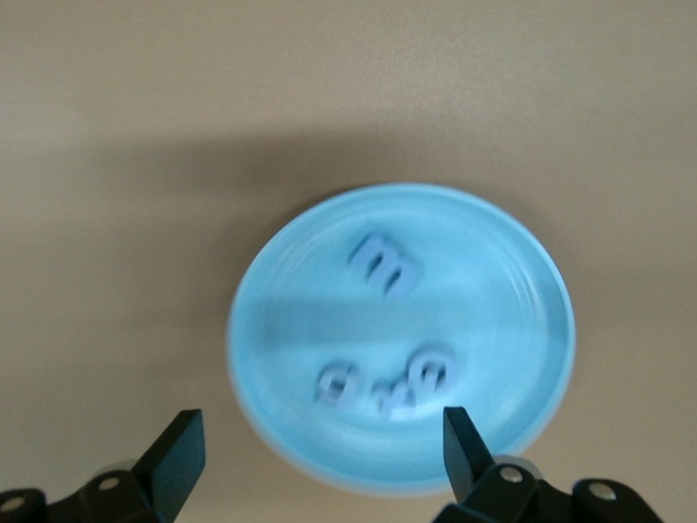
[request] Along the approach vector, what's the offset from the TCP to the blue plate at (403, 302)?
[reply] 9.3cm
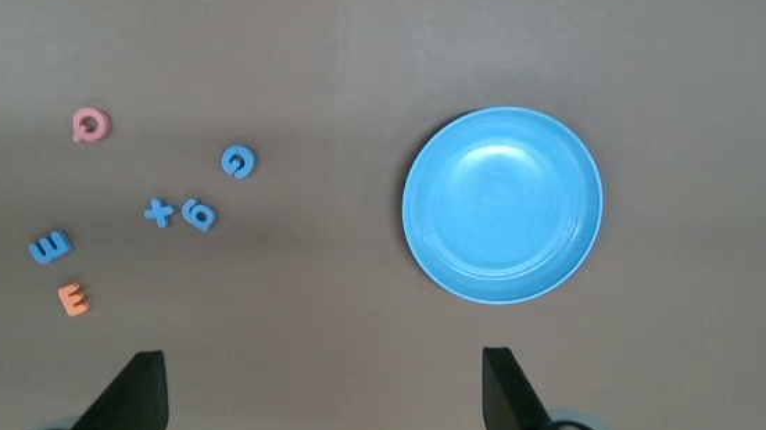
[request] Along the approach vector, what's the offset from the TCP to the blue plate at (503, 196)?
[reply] 38.1cm
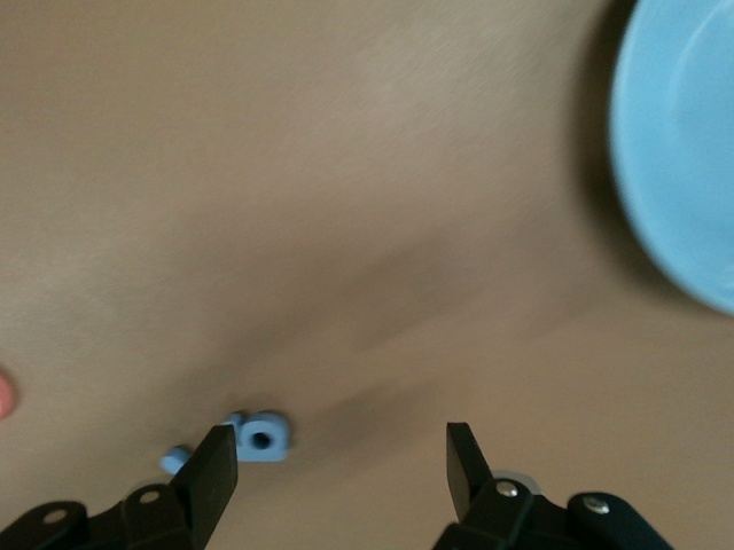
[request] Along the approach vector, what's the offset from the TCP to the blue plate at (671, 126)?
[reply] 5.0cm
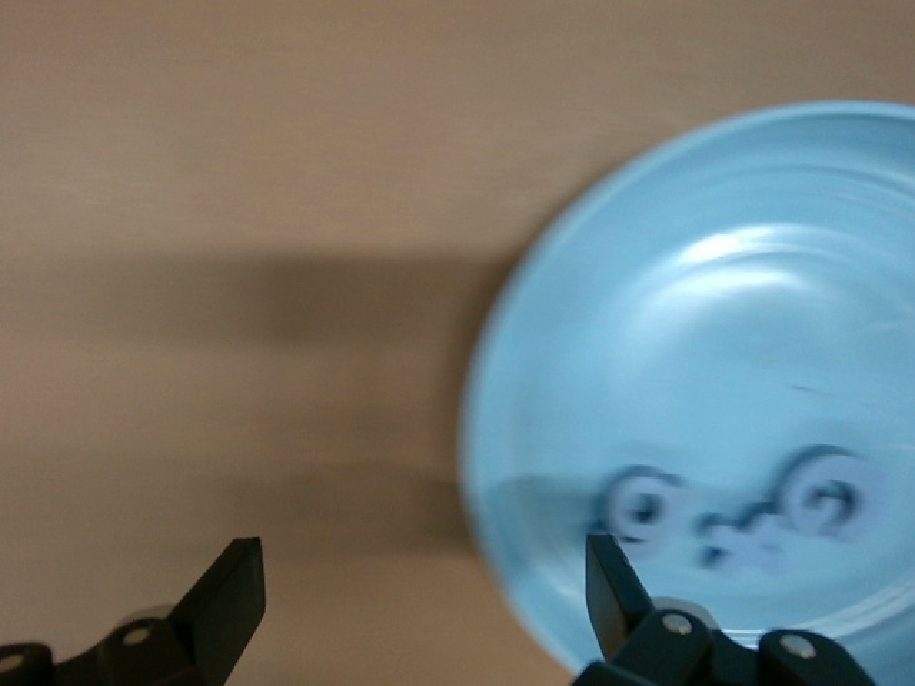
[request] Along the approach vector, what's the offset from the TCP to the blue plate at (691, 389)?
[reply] 2.3cm
